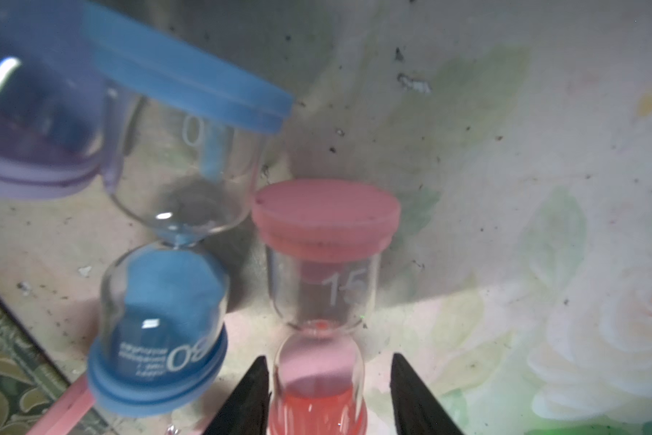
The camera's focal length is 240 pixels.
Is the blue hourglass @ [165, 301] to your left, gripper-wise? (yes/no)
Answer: yes
